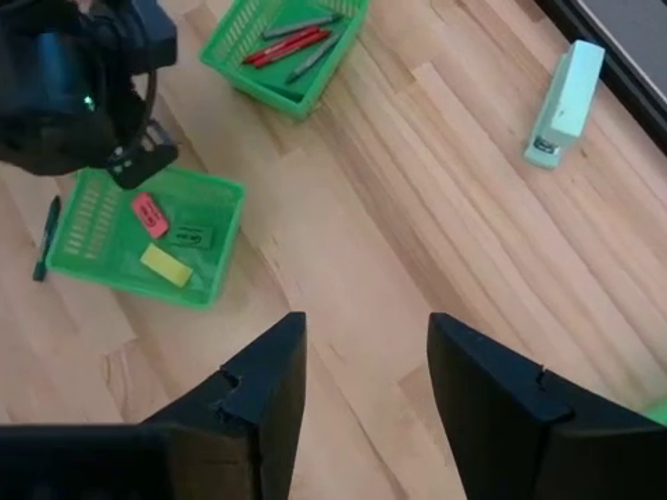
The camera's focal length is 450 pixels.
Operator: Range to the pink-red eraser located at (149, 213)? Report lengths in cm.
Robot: 43.7 cm
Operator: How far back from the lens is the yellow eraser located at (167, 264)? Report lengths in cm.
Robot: 42.7 cm
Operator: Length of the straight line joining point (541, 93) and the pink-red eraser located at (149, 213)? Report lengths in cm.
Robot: 41.0 cm
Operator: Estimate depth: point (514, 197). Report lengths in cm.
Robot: 43.9 cm
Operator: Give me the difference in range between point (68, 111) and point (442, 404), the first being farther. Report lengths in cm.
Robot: 14.9 cm
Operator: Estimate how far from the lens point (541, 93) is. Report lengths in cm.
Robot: 45.8 cm
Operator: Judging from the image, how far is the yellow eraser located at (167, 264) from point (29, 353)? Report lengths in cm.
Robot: 15.8 cm
